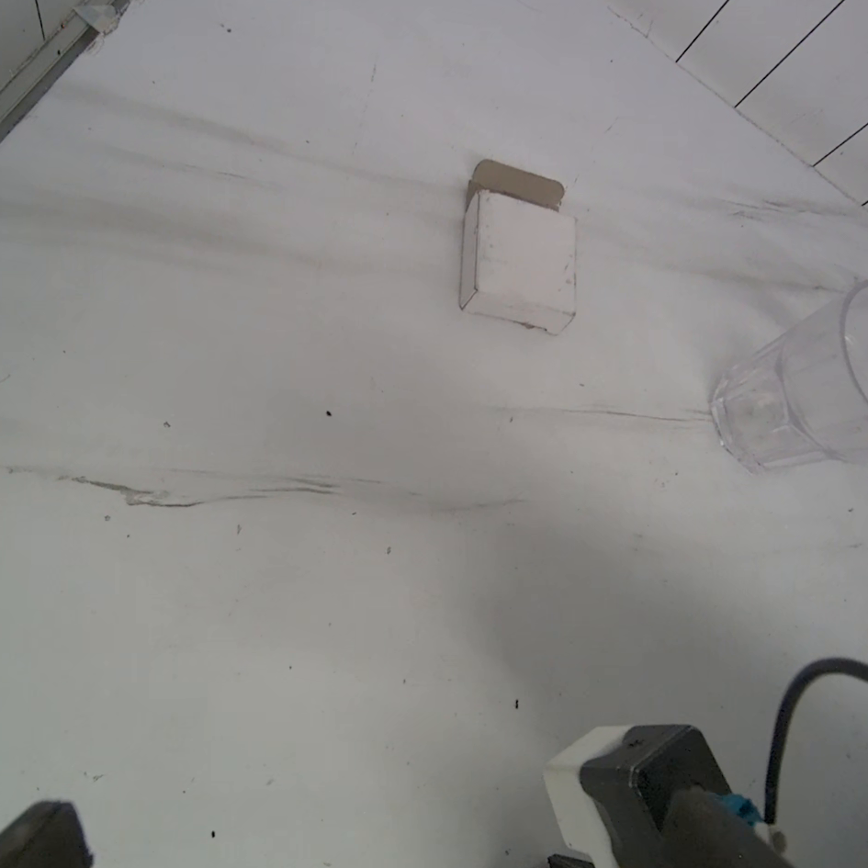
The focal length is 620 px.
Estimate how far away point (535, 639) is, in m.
0.311
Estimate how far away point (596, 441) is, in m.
0.348
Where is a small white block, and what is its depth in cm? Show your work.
Location: (518, 245)
Edge pixels: (506, 318), (535, 205)
Span in the image = √((535 - 506)² + (318 - 205)²) = 117 px
Physical span ≈ 6.5 cm
Depth = focal length · physical span / span in the image = 620 · 6.5 / 117 = 34.4 cm
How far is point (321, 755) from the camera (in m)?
0.270
